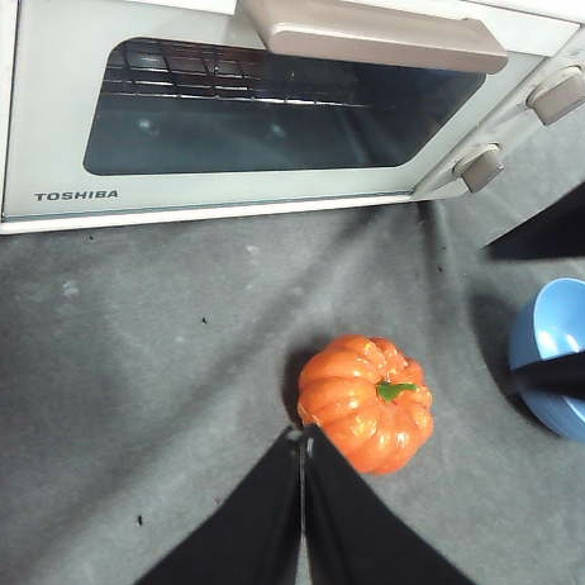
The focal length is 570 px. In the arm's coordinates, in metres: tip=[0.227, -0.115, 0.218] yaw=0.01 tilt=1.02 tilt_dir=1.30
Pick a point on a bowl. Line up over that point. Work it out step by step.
Bowl: at (570, 317)
Going straight down, the gripper lands at: (140, 573)
Error right in the picture ≈ 0.329 m
Error up in the picture ≈ 0.221 m
Picture right, in the arm's axes = (cos(yaw), sin(yaw)) = (cos(0.01), sin(0.01)) = (1.000, 0.010)
Picture up, in the arm's axes = (-sin(yaw), cos(yaw)) = (-0.010, 1.000)
Move = error right × picture right + error up × picture up = 0.329 × (1.000, 0.010) + 0.221 × (-0.010, 1.000) = (0.327, 0.224) m
Goal = tip + move = (0.227, -0.115) + (0.327, 0.224) = (0.554, 0.109) m
Distance to move = √(0.327² + 0.224²) = 0.396 m
Lined up before moving (within 0.02 m)? 0.396 ≥ 0.02, so no
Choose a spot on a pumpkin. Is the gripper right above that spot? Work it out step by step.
Pumpkin: at (365, 393)
Going straight down, the gripper lands at: (140, 573)
Error right in the picture ≈ 0.104 m
Error up in the picture ≈ 0.093 m
Picture right, in the arm's axes = (cos(yaw), sin(yaw)) = (cos(0.01), sin(0.01)) = (1.000, 0.010)
Picture up, in the arm's axes = (-sin(yaw), cos(yaw)) = (-0.010, 1.000)
Move = error right × picture right + error up × picture up = 0.104 × (1.000, 0.010) + 0.093 × (-0.010, 1.000) = (0.103, 0.094) m
Goal = tip + move = (0.227, -0.115) + (0.103, 0.094) = (0.330, -0.021) m
Distance to move = √(0.103² + 0.094²) = 0.139 m
Lined up (within 0.02 m)? 0.139 ≥ 0.02, so no
